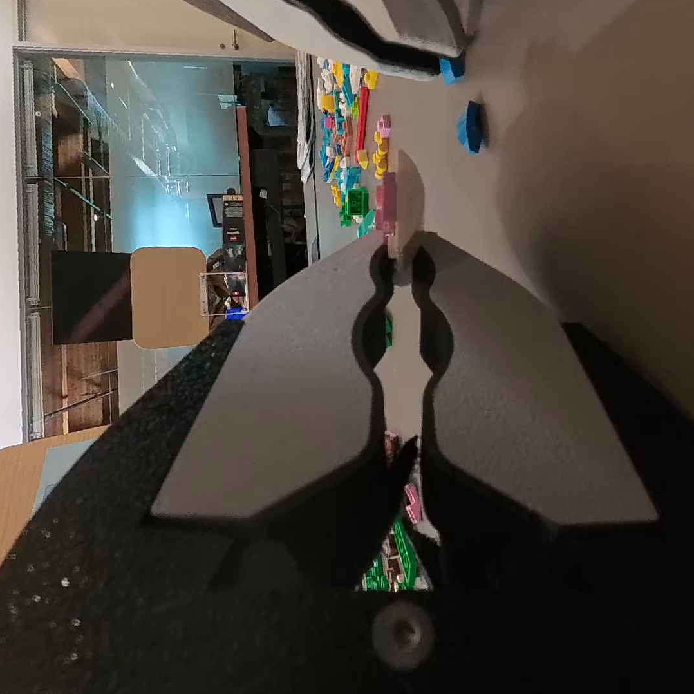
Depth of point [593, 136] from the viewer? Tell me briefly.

Point [593, 136] has a depth from the camera of 8.9 centimeters.

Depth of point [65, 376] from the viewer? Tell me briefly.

Point [65, 376] has a depth from the camera of 448.2 centimeters.

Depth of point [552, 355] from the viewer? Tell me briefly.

Point [552, 355] has a depth from the camera of 8.6 centimeters.

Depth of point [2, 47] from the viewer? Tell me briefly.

Point [2, 47] has a depth from the camera of 370.9 centimeters.

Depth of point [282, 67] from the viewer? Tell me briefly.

Point [282, 67] has a depth from the camera of 405.6 centimeters.

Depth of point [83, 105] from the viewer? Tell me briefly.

Point [83, 105] has a depth from the camera of 388.9 centimeters.

